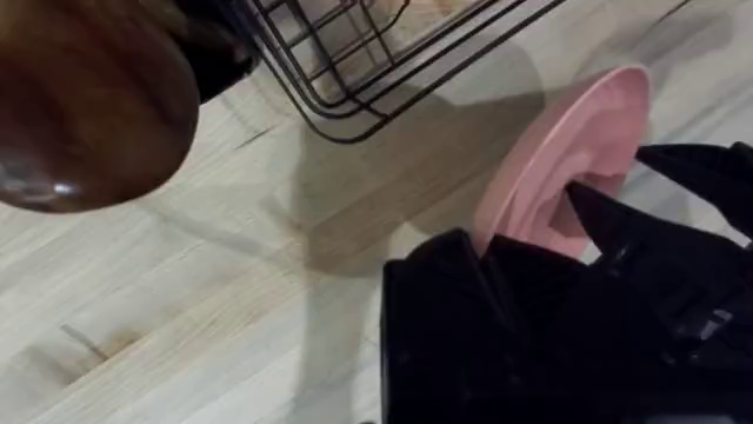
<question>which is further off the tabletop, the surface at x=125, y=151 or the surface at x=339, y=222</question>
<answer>surface at x=125, y=151</answer>
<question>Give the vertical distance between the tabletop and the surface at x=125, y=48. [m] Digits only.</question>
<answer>0.204</answer>
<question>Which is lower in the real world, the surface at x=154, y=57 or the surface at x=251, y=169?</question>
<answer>surface at x=251, y=169</answer>
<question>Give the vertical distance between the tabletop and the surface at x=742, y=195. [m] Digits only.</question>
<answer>0.152</answer>
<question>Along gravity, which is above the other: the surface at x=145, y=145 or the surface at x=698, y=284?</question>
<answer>surface at x=145, y=145</answer>
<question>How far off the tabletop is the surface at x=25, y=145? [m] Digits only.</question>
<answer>0.234</answer>
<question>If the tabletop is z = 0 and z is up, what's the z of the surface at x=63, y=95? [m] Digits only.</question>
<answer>0.224</answer>
